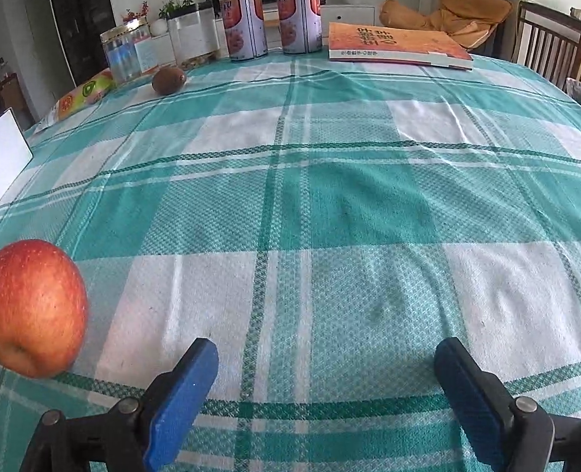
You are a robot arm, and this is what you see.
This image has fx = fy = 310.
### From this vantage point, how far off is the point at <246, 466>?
8.6 centimetres

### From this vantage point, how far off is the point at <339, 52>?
34.6 centimetres

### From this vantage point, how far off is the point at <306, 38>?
38.8 centimetres

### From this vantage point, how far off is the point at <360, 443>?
8.7 centimetres

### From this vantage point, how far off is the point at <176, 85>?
34.5 centimetres

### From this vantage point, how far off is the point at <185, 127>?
27.0 centimetres

